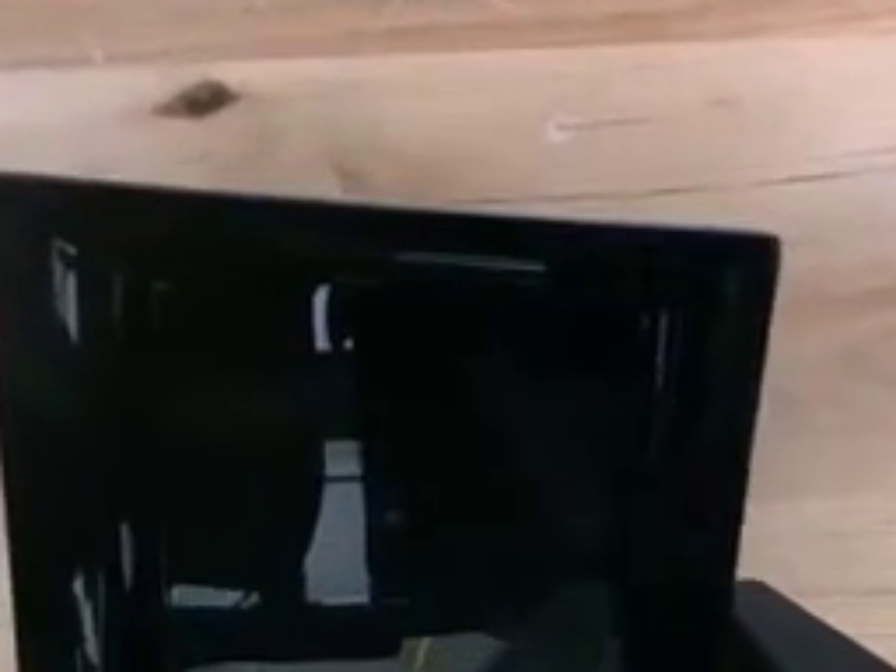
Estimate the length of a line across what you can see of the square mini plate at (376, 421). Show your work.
Physical size ≈ 6.8 cm
Edge pixels: (7, 509), (733, 567)
Size in the image = √((733 − 7)² + (567 − 509)²) = 728 px
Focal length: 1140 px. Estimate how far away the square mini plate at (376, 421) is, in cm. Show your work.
Distance from the camera = focal length × physical size / size in the image = 1140 × 6.8 / 728 = 10.6 cm
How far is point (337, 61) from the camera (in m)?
0.104
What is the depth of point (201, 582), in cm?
11.0
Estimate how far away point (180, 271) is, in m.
0.099
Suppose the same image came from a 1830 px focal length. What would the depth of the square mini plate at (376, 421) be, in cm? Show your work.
Distance from the camera = focal length × physical size / size in the image = 1830 × 6.8 / 728 = 17.1 cm
